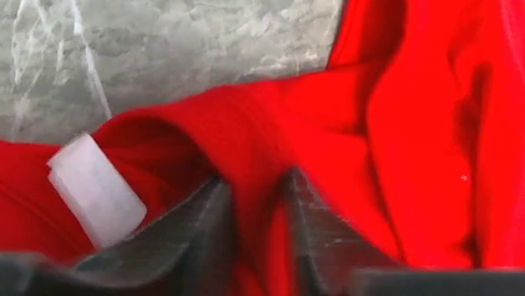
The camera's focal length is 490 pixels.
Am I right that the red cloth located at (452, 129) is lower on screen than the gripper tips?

No.

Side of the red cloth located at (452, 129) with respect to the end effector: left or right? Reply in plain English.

Going by the photo, right.

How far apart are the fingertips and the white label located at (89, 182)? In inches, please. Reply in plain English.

That's about 2.0 in.

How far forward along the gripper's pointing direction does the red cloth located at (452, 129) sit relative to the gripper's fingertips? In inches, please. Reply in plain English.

Still 1.6 in.

